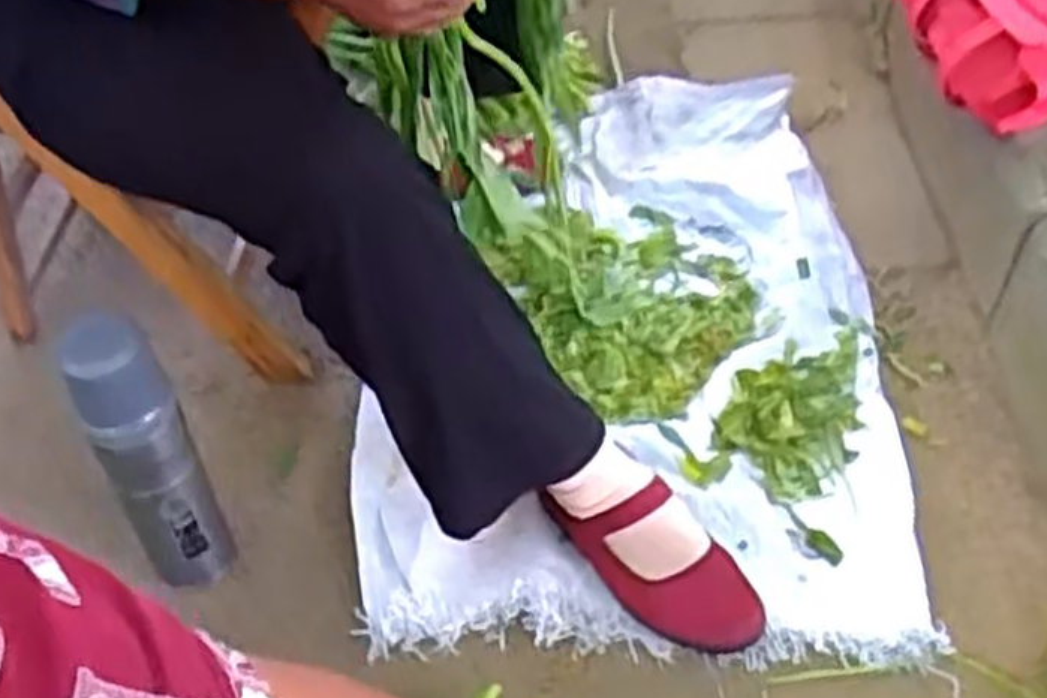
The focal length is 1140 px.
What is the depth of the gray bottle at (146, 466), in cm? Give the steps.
Edges: (85, 315), (208, 585)
Actual size ~ 24.1 cm
Apparent size = sqrt((208 - 85)**2 + (585 - 315)**2) = 297 px
Depth = focal length * actual size / apparent size = 1140 * 24.1 / 297 = 92.5 cm
